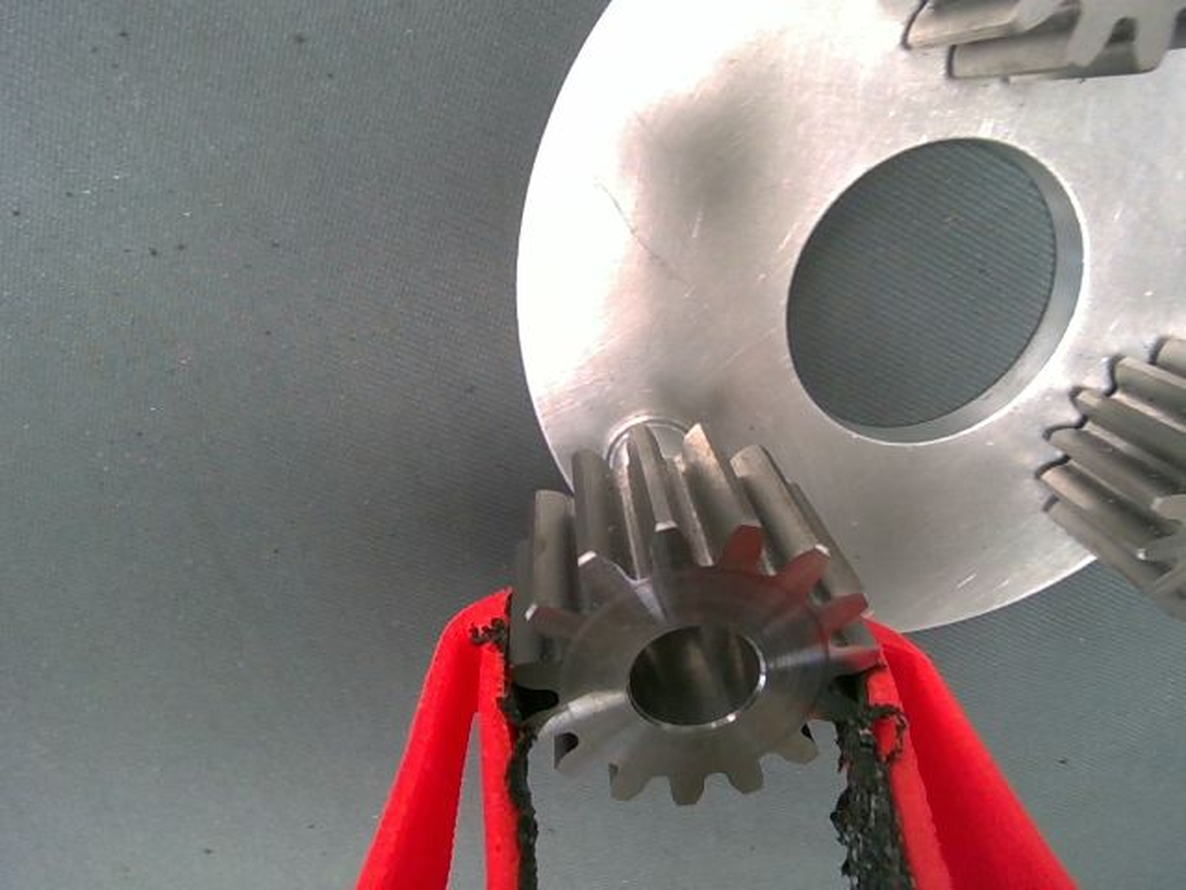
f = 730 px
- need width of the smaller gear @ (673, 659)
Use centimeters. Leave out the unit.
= 3.9
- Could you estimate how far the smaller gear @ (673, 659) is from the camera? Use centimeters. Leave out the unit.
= 8.3
